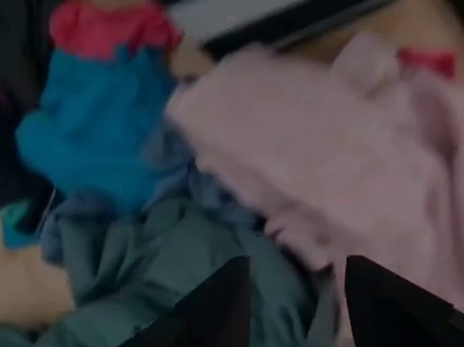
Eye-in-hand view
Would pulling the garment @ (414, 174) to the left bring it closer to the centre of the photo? yes
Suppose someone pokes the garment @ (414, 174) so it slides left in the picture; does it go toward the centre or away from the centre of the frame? toward the centre
